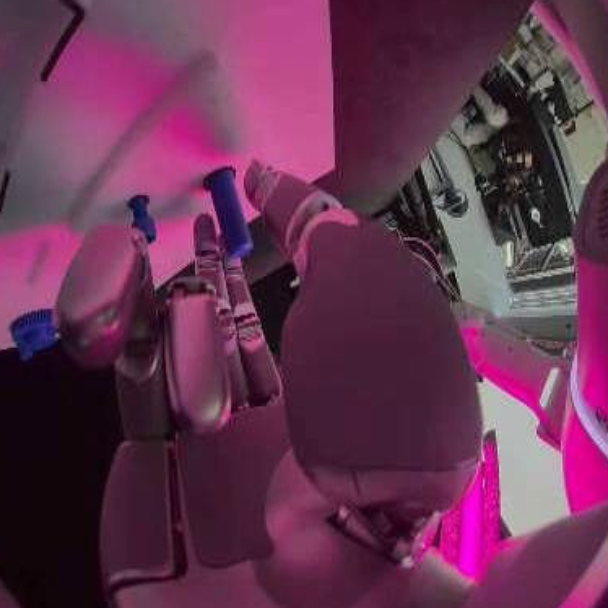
**Question:** Work out how far the board near (148, 82) is from the camera's viewpoint.
**Answer:** around 4.9 cm

**Question:** Work out how far the spot at (423, 124) is from the camera's viewpoint.
**Answer:** around 19.9 cm

**Question:** Work out how far the blue peg near (228, 212) is from the camera's viewpoint.
**Answer:** around 11.3 cm

**Question:** Work out how far the spot at (351, 41) is from the camera's viewpoint.
**Answer:** around 7.8 cm

**Question:** Work out how far the spot at (182, 204) is from the camera's viewpoint.
**Answer:** around 12.3 cm

